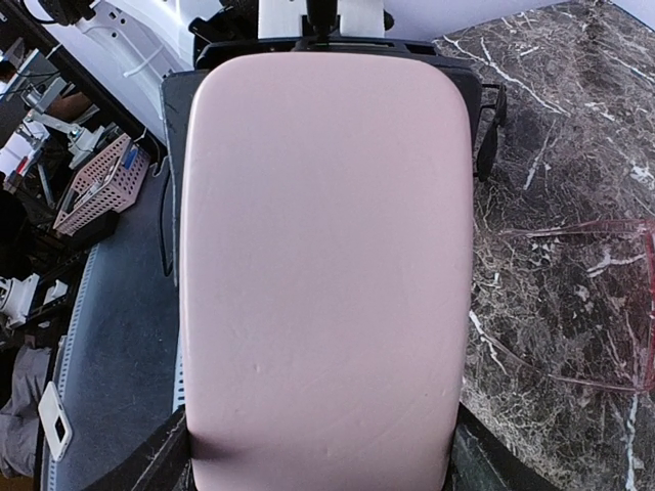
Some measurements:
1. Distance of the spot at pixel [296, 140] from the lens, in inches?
3.0
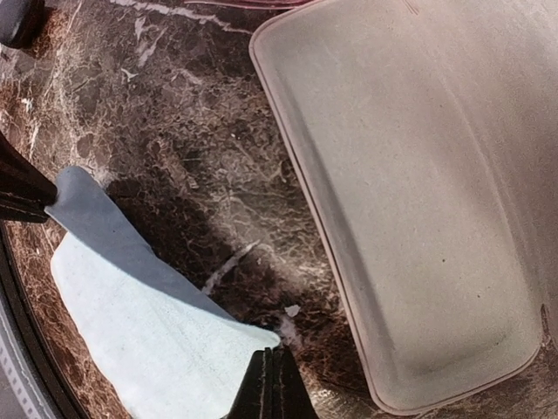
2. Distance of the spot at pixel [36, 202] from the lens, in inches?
3.5
